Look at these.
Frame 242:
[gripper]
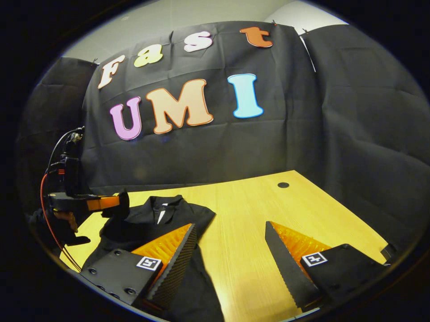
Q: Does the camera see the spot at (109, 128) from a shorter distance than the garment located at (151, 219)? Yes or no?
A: no
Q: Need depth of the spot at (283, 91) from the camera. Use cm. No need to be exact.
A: I'd say 69 centimeters.
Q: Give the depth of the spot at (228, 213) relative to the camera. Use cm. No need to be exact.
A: The camera is 47 centimeters from the spot at (228, 213).
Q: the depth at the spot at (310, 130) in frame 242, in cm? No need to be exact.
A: About 73 centimeters.
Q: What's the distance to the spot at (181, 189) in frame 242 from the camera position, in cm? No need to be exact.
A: Estimated at 71 centimeters.
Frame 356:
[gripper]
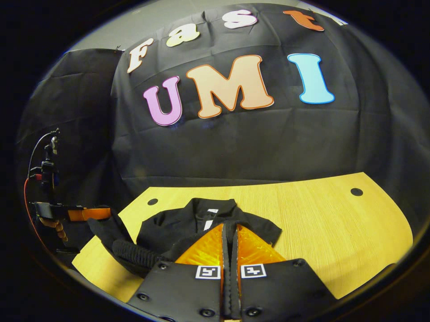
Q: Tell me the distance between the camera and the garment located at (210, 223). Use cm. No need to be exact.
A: Looks like 40 centimeters.
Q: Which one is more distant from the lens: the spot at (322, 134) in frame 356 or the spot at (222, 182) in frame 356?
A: The spot at (222, 182) in frame 356 is further away.
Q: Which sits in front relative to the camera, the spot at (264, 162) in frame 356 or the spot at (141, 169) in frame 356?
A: I'd say the spot at (264, 162) in frame 356.
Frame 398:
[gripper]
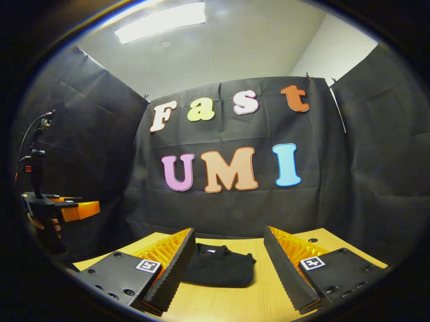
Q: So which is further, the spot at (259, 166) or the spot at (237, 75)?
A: The spot at (237, 75) is further.
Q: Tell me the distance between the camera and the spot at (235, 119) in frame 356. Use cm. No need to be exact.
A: About 65 centimeters.
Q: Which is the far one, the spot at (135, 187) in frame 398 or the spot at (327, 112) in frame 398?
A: Probably the spot at (135, 187) in frame 398.
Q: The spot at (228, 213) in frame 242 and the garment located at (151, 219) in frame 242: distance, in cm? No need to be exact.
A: About 28 centimeters, straight-line.
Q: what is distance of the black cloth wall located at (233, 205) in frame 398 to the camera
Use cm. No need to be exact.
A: It's 89 centimeters away.
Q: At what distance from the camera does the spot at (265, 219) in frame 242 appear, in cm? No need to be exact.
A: Somewhere near 40 centimeters.
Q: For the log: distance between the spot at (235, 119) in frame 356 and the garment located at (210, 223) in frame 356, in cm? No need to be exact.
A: About 51 centimeters, straight-line.
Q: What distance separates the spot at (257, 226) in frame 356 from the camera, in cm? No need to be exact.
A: The depth is 34 centimeters.
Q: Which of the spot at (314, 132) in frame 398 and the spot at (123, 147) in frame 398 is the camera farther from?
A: the spot at (123, 147) in frame 398
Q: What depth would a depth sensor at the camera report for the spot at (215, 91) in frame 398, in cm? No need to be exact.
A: Estimated at 113 centimeters.
